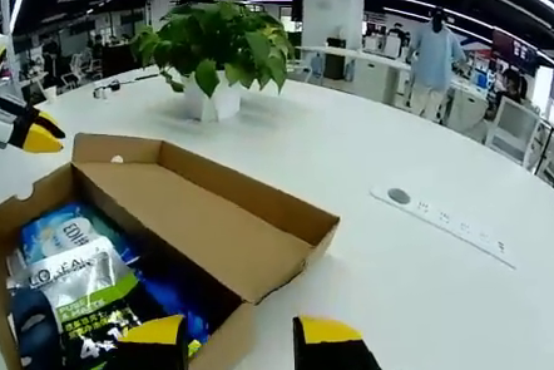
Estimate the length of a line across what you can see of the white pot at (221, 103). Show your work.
True size ≈ 13.4 cm
Opposite edges: (184, 96), (240, 96)
Size in the image = 240 − 184 = 56 px
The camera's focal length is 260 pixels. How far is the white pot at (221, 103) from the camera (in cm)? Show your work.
Depth = focal length × true size ÷ size in the image = 260 × 13.4 ÷ 56 = 62.2 cm
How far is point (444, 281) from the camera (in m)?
0.24
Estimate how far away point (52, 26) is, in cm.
389.8
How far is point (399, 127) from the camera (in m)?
0.61
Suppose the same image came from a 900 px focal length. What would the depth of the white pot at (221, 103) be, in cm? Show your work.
Depth = focal length × true size ÷ size in the image = 900 × 13.4 ÷ 56 = 215.4 cm
